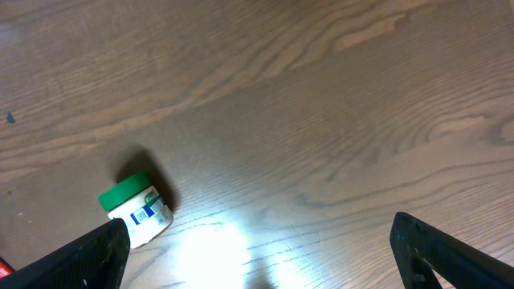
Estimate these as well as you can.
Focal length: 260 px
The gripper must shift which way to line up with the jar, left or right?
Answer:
left
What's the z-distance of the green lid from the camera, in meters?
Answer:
about 0.332 metres
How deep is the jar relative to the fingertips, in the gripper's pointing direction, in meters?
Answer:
about 0.189 metres
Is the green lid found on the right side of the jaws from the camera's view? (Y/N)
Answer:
N
